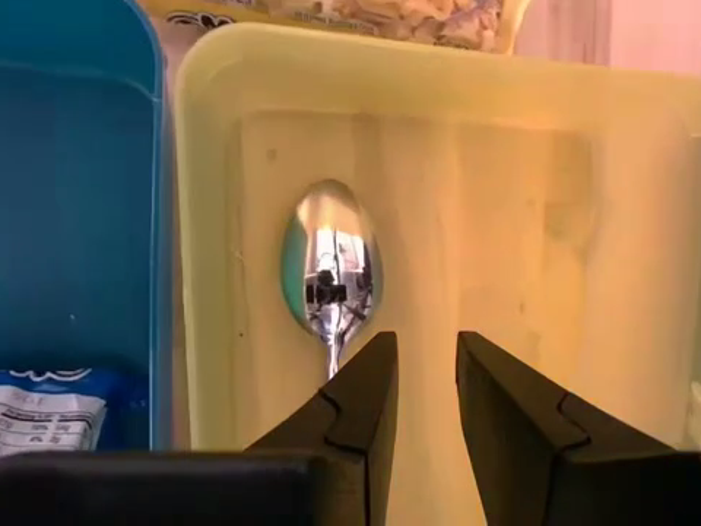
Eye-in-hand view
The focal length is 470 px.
The distance from the camera to the spoon seen at <332, 278> comes out to 6.9 in.
The lateral shift required before the jaws line up with the spoon seen at <332, 278> is 1.2 in to the left.
